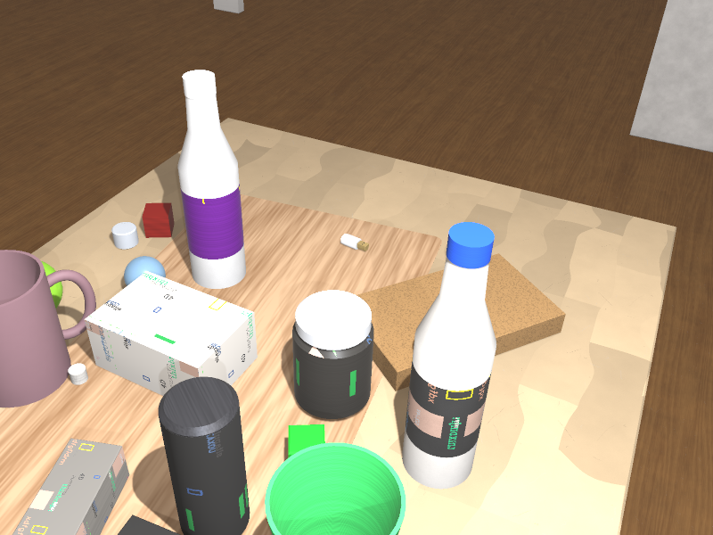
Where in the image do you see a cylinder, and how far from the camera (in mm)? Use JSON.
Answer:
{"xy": [125, 235], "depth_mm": 828}

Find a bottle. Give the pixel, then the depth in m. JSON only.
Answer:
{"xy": [210, 189], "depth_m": 0.712}

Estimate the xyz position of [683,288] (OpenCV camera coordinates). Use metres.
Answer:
(0.881, 0.057, 1.936)

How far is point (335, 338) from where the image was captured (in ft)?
1.91

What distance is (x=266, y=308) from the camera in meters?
0.76

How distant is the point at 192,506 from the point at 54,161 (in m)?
2.14

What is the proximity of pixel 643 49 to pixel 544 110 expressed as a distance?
958 mm

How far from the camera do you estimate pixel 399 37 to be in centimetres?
346.7

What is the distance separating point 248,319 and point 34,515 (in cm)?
23.6

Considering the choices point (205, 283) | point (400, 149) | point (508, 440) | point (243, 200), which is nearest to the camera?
point (508, 440)

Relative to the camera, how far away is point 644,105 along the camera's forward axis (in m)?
2.60

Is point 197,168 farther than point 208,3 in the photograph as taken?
No

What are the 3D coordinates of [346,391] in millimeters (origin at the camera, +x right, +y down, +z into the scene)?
(-9, 107, 618)

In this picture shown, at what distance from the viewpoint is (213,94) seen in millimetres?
676

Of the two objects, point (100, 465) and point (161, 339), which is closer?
point (100, 465)

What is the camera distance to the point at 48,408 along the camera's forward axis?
0.64 meters

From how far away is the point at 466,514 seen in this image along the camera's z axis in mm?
569

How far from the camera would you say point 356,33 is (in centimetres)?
348.9

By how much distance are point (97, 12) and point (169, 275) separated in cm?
329.8
